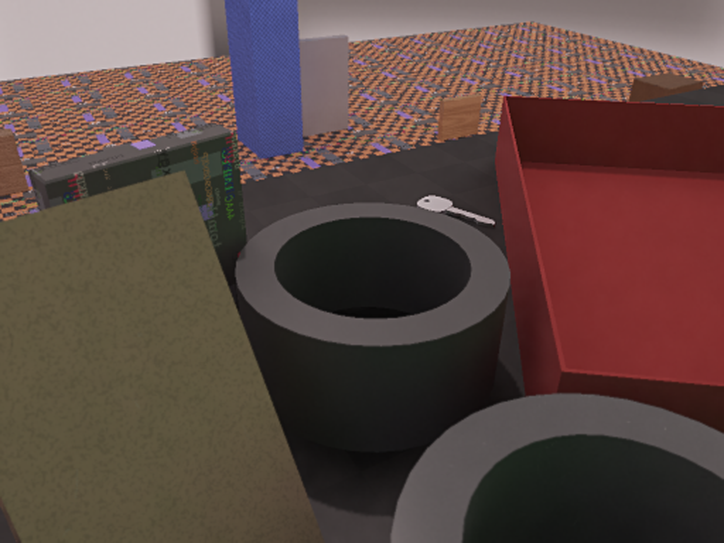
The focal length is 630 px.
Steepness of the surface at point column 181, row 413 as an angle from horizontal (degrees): 61
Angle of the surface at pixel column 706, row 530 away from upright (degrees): 0
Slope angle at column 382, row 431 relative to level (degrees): 90
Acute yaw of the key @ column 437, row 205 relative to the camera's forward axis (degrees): 53
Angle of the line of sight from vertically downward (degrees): 58
